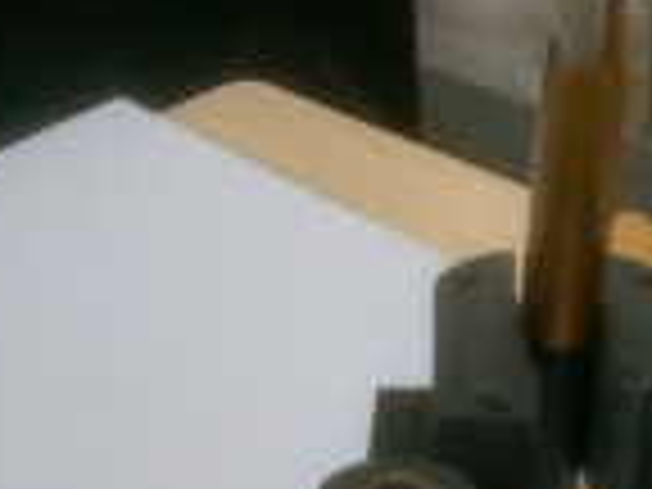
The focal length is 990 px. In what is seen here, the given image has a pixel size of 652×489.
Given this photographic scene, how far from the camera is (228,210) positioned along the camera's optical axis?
537mm

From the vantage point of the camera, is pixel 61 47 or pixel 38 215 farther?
pixel 61 47

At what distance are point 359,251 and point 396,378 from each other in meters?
0.095

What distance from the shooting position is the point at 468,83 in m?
2.106

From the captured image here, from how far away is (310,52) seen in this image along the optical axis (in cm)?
139.2

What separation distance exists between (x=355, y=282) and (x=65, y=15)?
0.708m

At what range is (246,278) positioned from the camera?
48.5 cm

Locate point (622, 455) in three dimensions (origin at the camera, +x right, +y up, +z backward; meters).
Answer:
(0.025, -0.018, -0.079)

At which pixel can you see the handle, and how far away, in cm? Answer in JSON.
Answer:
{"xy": [581, 178], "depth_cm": 8.7}

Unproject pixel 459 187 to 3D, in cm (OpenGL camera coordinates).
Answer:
(7.8, 3.2, -56.2)

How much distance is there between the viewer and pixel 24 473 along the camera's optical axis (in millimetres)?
400

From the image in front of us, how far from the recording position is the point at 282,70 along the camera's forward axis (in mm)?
1364

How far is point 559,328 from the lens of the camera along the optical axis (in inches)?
3.67

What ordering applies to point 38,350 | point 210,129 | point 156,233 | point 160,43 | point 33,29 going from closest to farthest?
point 38,350 < point 156,233 < point 210,129 < point 33,29 < point 160,43

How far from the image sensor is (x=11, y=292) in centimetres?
49.9

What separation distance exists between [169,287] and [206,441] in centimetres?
10.8

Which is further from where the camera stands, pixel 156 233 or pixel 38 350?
pixel 156 233

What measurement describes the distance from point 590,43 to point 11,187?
0.534 metres
